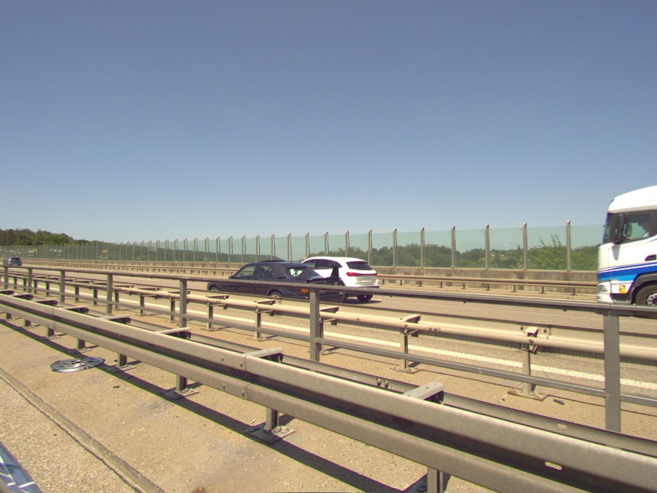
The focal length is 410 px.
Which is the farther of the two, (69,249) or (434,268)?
(69,249)

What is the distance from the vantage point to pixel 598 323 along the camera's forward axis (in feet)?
32.6

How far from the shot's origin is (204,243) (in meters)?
41.1

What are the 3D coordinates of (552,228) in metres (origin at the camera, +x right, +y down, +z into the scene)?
(11.47, -0.89, 21.35)

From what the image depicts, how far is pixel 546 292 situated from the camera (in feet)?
8.60

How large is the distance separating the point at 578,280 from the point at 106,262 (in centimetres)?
5658

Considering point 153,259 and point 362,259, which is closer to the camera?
point 362,259

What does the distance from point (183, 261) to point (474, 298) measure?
133ft

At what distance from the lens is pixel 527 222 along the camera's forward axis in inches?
874

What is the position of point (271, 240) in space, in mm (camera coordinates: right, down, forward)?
(-4892, -456, 34655)

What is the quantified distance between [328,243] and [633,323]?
22.5m

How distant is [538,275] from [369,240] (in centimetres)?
1076

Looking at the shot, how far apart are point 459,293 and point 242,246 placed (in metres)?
31.5

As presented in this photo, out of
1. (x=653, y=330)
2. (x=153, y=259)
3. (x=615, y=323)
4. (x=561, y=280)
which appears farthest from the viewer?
(x=153, y=259)

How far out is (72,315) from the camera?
8.98m

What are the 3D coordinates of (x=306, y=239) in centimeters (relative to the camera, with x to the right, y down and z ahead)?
(-172, -55, 3232)

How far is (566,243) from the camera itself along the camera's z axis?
68.6 ft

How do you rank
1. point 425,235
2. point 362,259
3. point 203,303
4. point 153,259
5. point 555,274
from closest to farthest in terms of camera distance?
1. point 203,303
2. point 362,259
3. point 555,274
4. point 425,235
5. point 153,259

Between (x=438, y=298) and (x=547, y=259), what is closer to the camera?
(x=438, y=298)

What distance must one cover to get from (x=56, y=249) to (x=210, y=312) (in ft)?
245

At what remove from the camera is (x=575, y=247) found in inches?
812

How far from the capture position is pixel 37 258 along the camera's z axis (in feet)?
257

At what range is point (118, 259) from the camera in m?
53.9
